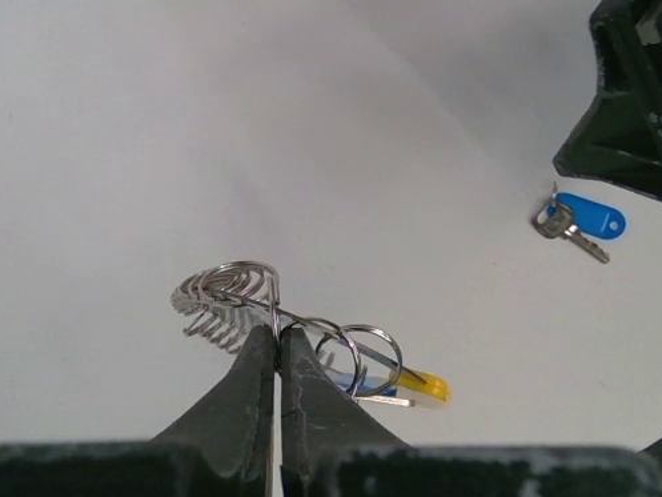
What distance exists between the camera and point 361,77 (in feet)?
1.438

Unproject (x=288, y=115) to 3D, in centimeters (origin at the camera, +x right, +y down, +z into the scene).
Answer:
(-3.3, -10.0, 43.4)

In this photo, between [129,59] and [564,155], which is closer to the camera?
[564,155]

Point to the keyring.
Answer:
(228, 301)

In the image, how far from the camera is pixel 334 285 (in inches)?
15.09

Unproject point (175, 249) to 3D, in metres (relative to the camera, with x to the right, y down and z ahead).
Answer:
(-0.112, 0.001, 0.404)

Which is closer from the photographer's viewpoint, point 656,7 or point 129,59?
point 656,7

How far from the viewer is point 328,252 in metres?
0.392

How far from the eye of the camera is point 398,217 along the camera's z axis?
1.300 ft

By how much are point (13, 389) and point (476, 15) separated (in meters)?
0.433

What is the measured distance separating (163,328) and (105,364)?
4.6 cm

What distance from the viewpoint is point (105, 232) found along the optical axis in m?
0.414

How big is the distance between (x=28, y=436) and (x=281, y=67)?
324mm

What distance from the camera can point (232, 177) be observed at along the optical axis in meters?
0.419

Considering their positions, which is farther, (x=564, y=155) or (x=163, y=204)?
(x=163, y=204)

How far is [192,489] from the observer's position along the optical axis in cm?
3.3

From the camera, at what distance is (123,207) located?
1.377 feet

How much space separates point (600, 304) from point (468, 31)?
221mm
